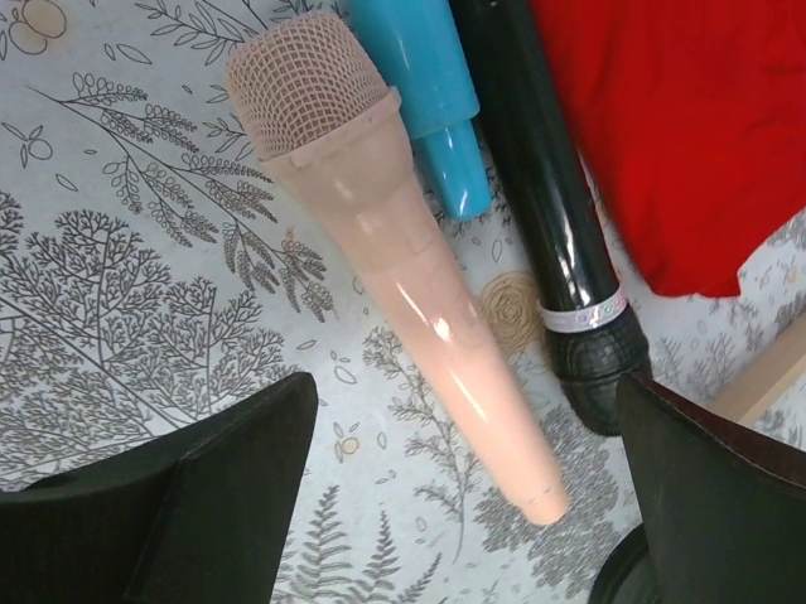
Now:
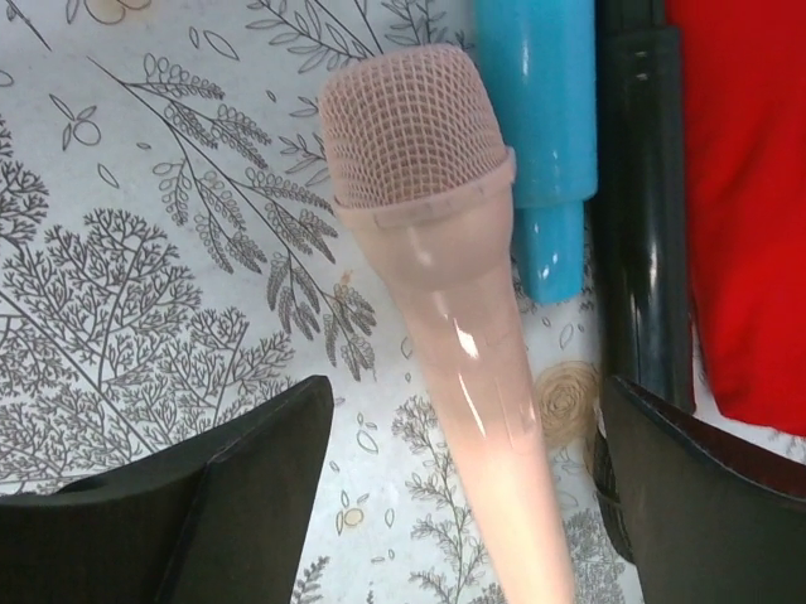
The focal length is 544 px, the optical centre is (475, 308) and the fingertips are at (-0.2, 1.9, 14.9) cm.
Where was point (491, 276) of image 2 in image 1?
[402, 192]
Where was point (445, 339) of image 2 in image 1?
[380, 260]
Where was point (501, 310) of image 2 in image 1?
[419, 221]
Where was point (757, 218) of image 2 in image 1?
[629, 111]
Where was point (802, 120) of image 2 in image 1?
[644, 17]
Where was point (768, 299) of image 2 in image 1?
[659, 179]
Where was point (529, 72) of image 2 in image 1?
[393, 20]
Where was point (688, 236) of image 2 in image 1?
[572, 139]
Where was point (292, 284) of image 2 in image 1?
[245, 247]
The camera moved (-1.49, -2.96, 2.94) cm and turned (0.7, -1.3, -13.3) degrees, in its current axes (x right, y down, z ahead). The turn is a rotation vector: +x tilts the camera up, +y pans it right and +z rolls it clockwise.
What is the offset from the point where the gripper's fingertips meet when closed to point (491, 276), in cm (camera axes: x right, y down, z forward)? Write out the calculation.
In image 1: (402, 192)
Lens distortion: small
Corrected for the turn = (402, 192) rotated by (-0.7, 1.3, 13.3) degrees = (442, 187)
Parallax in y = 187 - 276 = -89 px
Pixels from centre = 187 - 308 = -121 px
Depth = (focal length * move down - pixels from centre * move ahead) / parallax = (544 * (-2.96) - (-121) * 2.94) / (-89) = (-1610.24 - (-355.74)) / (-89) = -1254.5 / (-89) = 14.1 cm
Right of the camera = (x - centre x) * depth / focal length = (491 - 475) * 14.1 / 544 = 0.4 cm
Down from the camera = (y - centre y) * depth / focal length = (276 - 308) * 14.1 / 544 = -0.8 cm
Offset = (right, down, depth) - fingertips = (0.4, -0.8, 14.1) - (-0.2, 1.9, 14.9) = (0.6, -2.7, -0.8) cm
Is that point where the fingertips would close? no
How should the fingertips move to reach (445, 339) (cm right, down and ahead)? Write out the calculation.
In image 1: (380, 260)
Lens distortion: small
Corrected for the turn = (380, 260) rotated by (-0.7, 1.3, 13.3) degrees = (405, 248)
Parallax in y = 248 - 339 = -91 px
Pixels from centre = 248 - 308 = -60 px
Depth = (focal length * move down - pixels from centre * move ahead) / parallax = (544 * (-2.96) - (-60) * 2.94) / (-91) = (-1610.24 - (-176.4)) / (-91) = -1433.84 / (-91) = 15.8 cm
Right of the camera = (x - centre x) * depth / focal length = (445 - 475) * 15.8 / 544 = -0.9 cm
Down from the camera = (y - centre y) * depth / focal length = (339 - 308) * 15.8 / 544 = 0.9 cm
Offset = (right, down, depth) - fingertips = (-0.9, 0.9, 15.8) - (-0.2, 1.9, 14.9) = (-0.7, -1.0, 0.9) cm
Is that point where the fingertips would close? maybe
